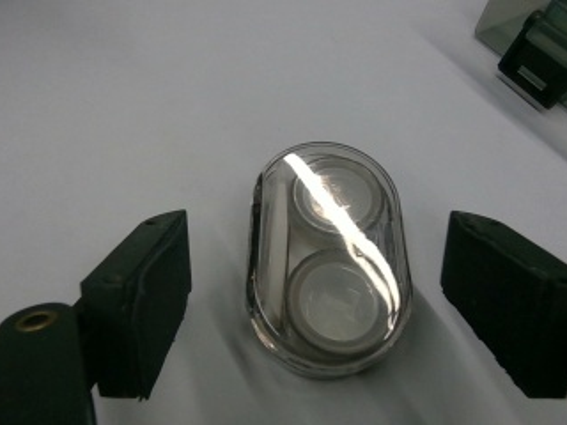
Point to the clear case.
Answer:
(326, 257)

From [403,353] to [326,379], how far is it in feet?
0.072

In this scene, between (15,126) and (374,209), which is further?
(15,126)

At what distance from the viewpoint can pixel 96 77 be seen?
15.3cm

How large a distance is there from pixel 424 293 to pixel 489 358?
2.3 centimetres

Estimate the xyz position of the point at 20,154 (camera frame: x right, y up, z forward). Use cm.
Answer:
(-9.1, 2.0, 13.3)

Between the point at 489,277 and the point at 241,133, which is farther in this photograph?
the point at 241,133

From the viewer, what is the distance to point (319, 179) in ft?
0.357

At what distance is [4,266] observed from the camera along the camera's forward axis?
0.112m

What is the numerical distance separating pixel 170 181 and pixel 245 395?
0.071m

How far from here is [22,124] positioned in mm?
140

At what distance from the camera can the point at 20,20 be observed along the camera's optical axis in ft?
0.557

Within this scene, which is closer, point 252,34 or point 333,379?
point 333,379

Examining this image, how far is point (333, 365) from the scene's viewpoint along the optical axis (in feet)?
0.276

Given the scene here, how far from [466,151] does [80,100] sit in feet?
0.478

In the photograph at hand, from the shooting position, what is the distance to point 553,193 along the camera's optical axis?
0.428ft

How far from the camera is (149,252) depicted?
0.071 m

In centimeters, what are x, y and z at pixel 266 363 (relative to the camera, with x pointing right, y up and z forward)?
(-0.4, -4.0, 10.1)
